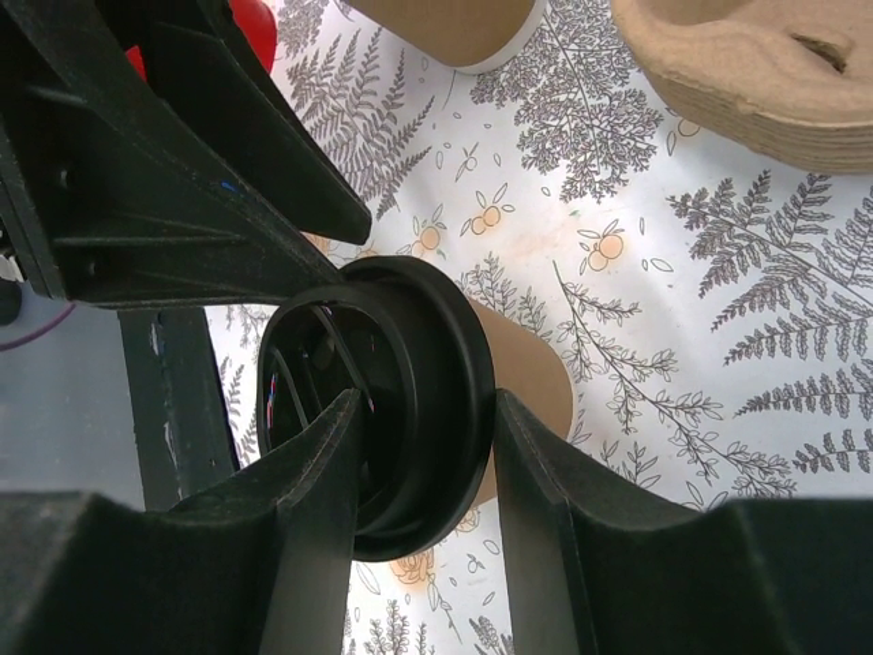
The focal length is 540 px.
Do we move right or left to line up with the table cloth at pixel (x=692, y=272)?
right

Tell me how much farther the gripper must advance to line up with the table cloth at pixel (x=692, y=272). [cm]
approximately 6.3 centimetres

